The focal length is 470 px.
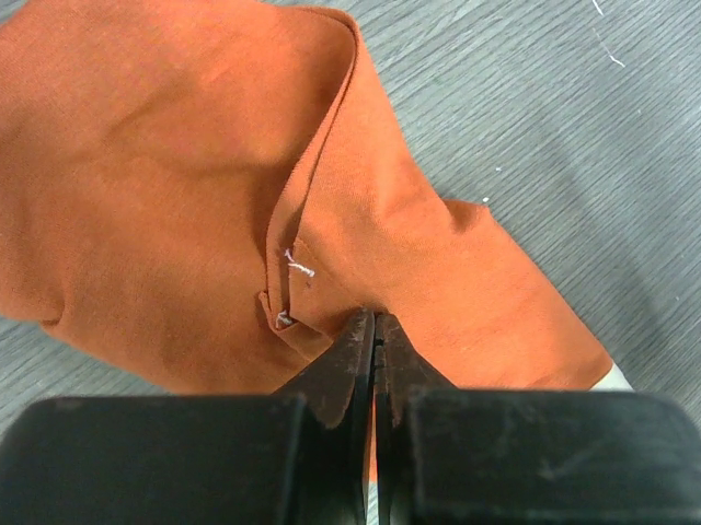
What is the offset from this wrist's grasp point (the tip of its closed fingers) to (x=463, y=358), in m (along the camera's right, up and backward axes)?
(0.032, -0.014, -0.012)

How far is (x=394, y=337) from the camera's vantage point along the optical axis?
0.386ft

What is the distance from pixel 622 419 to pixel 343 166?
0.112 metres

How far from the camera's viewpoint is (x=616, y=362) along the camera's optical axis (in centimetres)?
19.3

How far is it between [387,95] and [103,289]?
0.097 meters

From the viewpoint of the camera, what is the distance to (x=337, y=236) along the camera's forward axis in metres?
0.137

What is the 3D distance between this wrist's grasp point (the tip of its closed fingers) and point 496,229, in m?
0.052

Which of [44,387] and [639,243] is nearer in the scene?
[44,387]

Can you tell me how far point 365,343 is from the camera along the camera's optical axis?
0.371 feet

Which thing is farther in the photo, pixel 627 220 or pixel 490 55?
pixel 627 220

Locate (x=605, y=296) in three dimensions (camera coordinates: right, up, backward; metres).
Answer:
(0.104, -0.014, -0.186)

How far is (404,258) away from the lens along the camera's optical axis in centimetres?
14.5

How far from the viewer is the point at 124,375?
5.28 inches

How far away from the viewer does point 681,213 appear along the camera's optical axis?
0.637ft

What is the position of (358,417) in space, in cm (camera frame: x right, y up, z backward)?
(0.1, -2.5, -7.6)

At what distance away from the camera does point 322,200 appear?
5.32 inches

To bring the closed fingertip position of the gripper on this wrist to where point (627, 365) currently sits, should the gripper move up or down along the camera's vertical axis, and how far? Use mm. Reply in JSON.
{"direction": "down", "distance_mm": 26}

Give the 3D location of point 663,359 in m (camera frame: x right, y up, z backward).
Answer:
(0.140, -0.044, -0.202)

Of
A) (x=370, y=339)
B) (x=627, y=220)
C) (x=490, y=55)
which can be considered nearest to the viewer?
(x=370, y=339)

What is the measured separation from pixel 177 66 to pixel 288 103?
0.029 metres

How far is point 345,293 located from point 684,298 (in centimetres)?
16.2

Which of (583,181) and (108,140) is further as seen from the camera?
(583,181)

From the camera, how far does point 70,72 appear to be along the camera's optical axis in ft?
0.377

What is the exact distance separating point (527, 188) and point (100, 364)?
0.147 metres

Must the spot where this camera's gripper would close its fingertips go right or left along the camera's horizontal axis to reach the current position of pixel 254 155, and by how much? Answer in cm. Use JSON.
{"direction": "left", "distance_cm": 3.3}

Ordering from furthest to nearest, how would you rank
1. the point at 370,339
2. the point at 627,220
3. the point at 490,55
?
the point at 627,220
the point at 490,55
the point at 370,339

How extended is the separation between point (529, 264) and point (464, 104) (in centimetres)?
5.9
